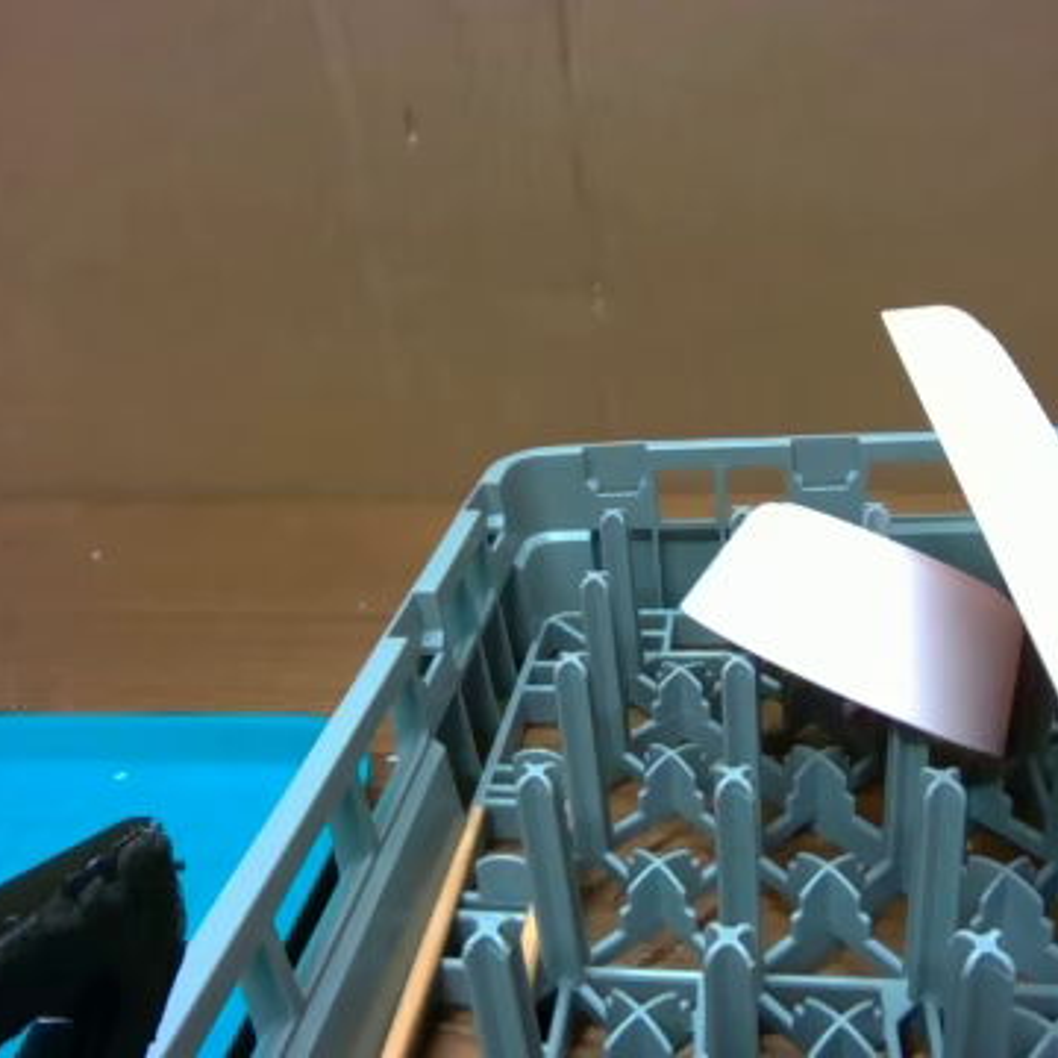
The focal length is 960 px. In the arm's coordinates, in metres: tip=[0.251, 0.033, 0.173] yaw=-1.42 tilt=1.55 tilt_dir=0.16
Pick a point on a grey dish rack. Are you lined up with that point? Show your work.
Grey dish rack: at (542, 636)
Going straight down, the gripper lands: below the picture
Offset right in the picture: about -0.058 m
Offset up in the picture: about 0.309 m
Picture right, in the arm's axes = (cos(yaw), sin(yaw)) = (cos(-1.42), sin(-1.42)) = (0.150, -0.989)
Picture up, in the arm's axes = (-sin(yaw), cos(yaw)) = (0.989, 0.150)
Move = offset right * picture right + offset up * picture up = -0.058 * (0.150, -0.989) + 0.309 * (0.989, 0.150) = (0.297, 0.104) m
Target = tip + move = (0.251, 0.033) + (0.297, 0.104) = (0.548, 0.137) m
Length of the move = sqrt(0.297^2 + 0.104^2) = 0.315 m
Lined up (within 0.02 m)? 0.315 >= 0.02, so no
